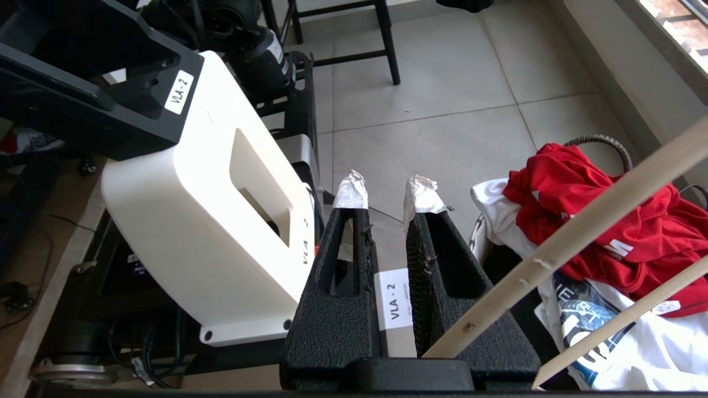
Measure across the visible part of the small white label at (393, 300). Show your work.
Physical span ≈ 9.9 cm
Opposite edges: (389, 271), (397, 328)
Span in the image = √((397 − 389)² + (328 − 271)²) = 58 px
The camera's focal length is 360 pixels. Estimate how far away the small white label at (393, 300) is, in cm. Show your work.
Depth = focal length × physical span ÷ span in the image = 360 × 9.9 ÷ 58 = 61.4 cm
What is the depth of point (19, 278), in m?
1.12
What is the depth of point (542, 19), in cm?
136.6
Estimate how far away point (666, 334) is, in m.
0.42
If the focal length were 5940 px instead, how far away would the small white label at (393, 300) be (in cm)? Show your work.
Depth = focal length × physical span ÷ span in the image = 5940 × 9.9 ÷ 58 = 1013.9 cm
